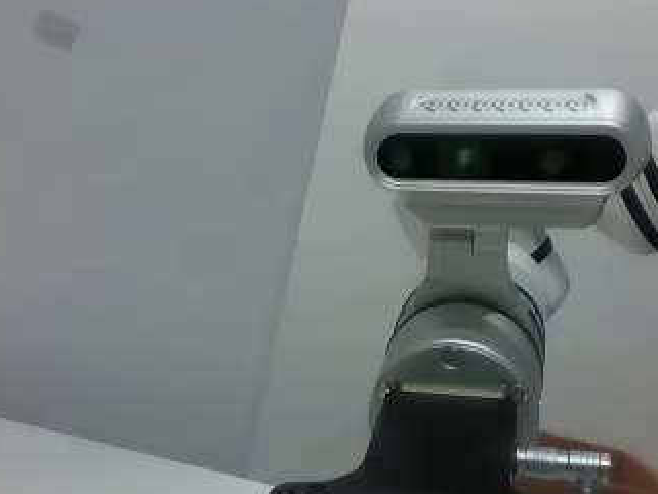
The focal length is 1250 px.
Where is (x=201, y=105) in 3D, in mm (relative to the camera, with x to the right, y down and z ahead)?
(-91, -102, 893)

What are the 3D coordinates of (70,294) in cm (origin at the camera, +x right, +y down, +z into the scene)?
(-18.6, 3.4, 88.9)

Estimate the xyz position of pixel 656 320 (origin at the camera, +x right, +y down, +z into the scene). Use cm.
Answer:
(72.4, 16.6, 289.7)

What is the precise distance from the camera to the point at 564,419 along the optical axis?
2957 millimetres

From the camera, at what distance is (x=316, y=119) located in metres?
0.915

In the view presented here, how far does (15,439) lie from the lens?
769 mm

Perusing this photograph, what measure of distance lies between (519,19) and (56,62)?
197.0 centimetres

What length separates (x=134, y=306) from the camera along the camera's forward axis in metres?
0.900

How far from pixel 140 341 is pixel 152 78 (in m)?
0.191

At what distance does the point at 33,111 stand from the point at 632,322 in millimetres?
2245

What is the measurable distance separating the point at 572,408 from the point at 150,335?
218.1cm

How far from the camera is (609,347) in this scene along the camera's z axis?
2.927 metres

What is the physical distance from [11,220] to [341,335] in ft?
6.624

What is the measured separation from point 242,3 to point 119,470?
34.5 centimetres

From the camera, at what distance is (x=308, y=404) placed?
2865 mm

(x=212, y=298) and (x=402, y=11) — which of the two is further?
(x=402, y=11)

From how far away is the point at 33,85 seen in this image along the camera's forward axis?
86.4 centimetres

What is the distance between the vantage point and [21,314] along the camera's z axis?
88.3 cm

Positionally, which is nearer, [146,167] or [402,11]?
[146,167]

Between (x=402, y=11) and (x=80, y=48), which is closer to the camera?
(x=80, y=48)

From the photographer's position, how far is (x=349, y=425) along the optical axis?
2878mm
